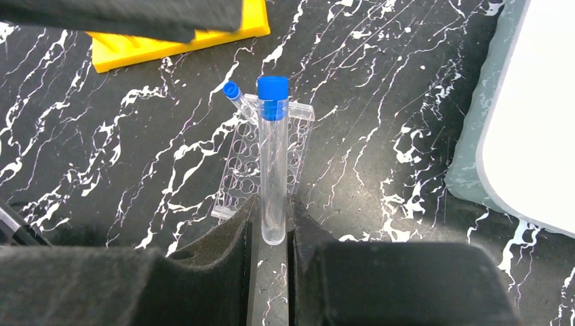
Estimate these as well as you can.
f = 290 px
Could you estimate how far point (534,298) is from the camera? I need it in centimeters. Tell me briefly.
It's about 27.0 cm away.

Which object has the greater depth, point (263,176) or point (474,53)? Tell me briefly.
Point (474,53), by depth.

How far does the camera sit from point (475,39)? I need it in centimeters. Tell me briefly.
It's about 31.8 cm away.

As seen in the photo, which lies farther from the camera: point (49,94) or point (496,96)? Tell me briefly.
That's point (49,94).

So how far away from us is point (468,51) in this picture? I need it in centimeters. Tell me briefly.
Estimated at 31.7 cm.

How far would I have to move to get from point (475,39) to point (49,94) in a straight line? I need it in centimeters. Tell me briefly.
Around 54.0 cm, point to point.

